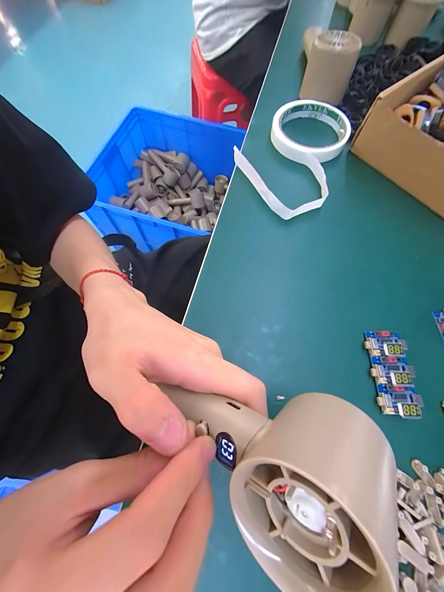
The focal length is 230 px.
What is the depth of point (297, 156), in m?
0.259
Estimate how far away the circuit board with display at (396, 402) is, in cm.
17.7
